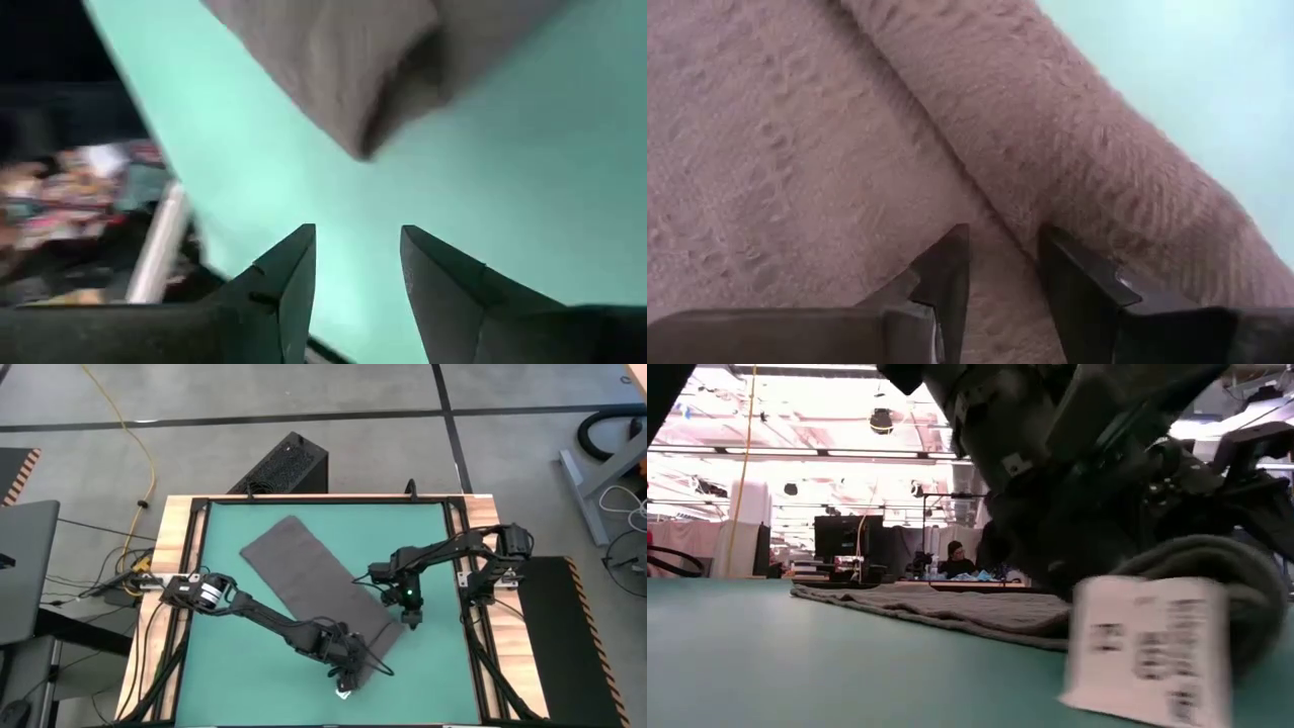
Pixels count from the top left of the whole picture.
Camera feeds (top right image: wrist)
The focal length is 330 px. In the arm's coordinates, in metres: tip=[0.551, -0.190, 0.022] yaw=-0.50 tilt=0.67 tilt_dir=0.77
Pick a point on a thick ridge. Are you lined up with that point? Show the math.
Thick ridge: pixel (1103, 152)
Spot straight below the gripper: (1002, 242)
Gap right in the picture ≈ 0.022 m
Gap up in the picture ≈ 0.023 m
Picture right, in the arm's axes = (cos(yaw), sin(yaw)) = (cos(-0.50), sin(-0.50)) = (0.878, -0.479)
Picture up, in the arm's axes = (-sin(yaw), cos(yaw)) = (0.479, 0.878)
Move = gap right · picture right + gap up · picture up = 0.022 · (0.878, -0.479) + 0.023 · (0.479, 0.878) = (0.030, 0.010) m
Target = tip + move = (0.551, -0.190) + (0.030, 0.010) = (0.581, -0.180) m
Length of the move = √(0.030² + 0.010²) = 0.032 m
Lined up (within 0.02 m)? 0.032 ≥ 0.02, so no
